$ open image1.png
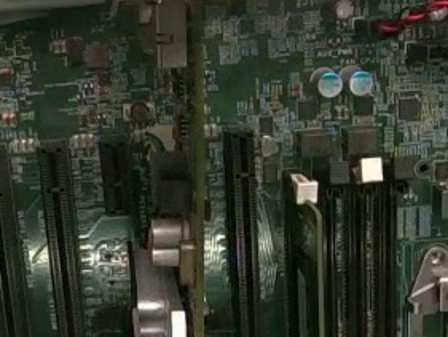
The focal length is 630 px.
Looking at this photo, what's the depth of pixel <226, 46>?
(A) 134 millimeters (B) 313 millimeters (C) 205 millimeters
C
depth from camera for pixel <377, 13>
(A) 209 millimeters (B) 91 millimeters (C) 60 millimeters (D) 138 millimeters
A
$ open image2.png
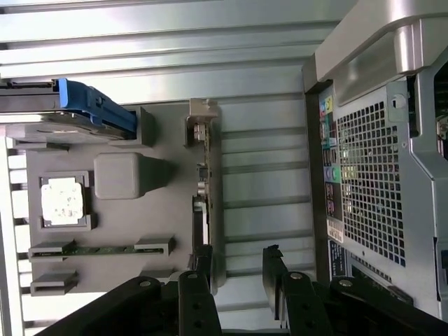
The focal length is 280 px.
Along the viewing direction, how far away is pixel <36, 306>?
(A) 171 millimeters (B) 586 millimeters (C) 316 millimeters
C
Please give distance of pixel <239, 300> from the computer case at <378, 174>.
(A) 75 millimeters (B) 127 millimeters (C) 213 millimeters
C
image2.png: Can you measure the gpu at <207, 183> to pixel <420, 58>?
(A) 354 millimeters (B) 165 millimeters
B
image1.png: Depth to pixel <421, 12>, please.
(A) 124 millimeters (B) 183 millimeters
B
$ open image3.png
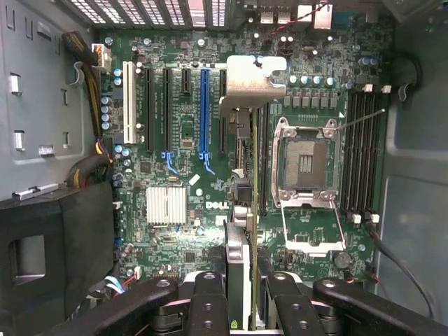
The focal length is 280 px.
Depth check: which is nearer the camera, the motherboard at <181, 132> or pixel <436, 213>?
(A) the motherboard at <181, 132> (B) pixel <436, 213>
B
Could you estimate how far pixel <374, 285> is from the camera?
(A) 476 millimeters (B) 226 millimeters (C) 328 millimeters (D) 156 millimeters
C
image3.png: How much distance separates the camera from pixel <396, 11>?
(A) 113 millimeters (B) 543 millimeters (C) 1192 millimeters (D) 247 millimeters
D
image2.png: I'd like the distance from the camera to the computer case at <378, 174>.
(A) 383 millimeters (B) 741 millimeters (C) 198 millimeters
C
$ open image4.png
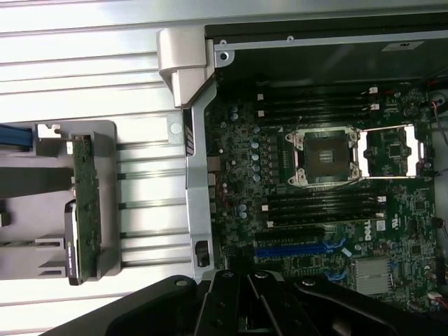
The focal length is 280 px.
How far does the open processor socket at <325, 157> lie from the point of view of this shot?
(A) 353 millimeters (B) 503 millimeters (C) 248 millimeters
A
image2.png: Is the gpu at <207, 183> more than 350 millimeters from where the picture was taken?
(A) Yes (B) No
B
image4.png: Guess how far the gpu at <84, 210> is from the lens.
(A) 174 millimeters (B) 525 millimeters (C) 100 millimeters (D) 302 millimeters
D
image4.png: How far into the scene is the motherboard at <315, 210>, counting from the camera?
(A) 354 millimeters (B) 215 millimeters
A
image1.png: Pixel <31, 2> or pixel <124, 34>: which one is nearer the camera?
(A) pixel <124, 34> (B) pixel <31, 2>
B
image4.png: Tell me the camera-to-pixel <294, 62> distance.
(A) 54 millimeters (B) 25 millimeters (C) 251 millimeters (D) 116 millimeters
C
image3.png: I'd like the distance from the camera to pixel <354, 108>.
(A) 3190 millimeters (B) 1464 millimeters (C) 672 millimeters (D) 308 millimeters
D
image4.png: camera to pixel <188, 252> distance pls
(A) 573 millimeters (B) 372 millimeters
B
